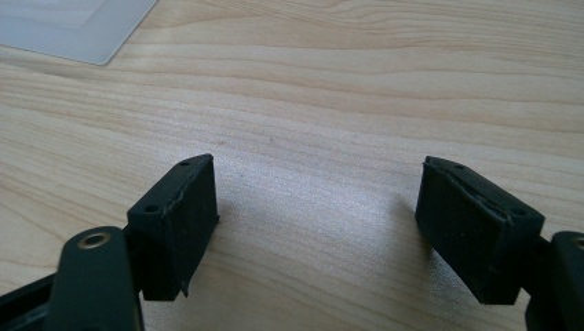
The estimated distance from point (263, 62) to the box located at (69, 28) is 4.0 in.
The estimated distance from point (95, 149) to point (62, 231) is 1.3 in.
The estimated distance from point (43, 135) to point (46, 229) is 1.6 in.
The estimated distance from point (431, 66) to point (416, 206) is 2.9 in.
The camera is separated from point (46, 229) by 4.1 in.
Relative to the camera, point (431, 66) sits at a depth of 5.5 in.
The camera's distance to the box located at (69, 28) comes out to 5.9 in.
Of point (263, 62) and point (62, 231), the more remote from the camera is point (263, 62).
